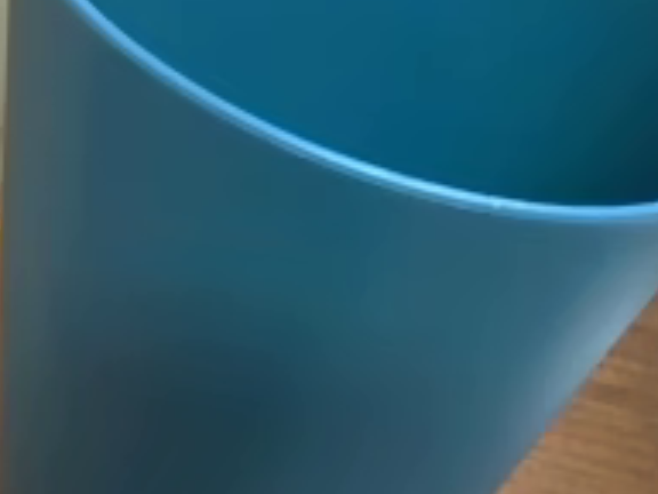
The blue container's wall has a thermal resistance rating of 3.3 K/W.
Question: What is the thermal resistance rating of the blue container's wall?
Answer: Its thermal resistance rating is 3.3 K/W.

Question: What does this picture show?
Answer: It shows a close-up of a smooth blue container with an open top, with a brown wood-grain surface behind it.

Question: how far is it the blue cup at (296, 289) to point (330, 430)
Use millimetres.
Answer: 22 mm

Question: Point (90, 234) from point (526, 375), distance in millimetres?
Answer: 50 mm

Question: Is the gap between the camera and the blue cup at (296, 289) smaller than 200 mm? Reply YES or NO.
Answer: YES

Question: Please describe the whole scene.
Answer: A plain blue open-topped container fills most of the view, with its lighter rim sweeping across the upper part and some of its inside visible. A brown wood-grain surface shows in the lower right corner, and a thin strip of background runs along the left edge.

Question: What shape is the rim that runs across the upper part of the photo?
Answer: The rim is a smooth, rounded curve.

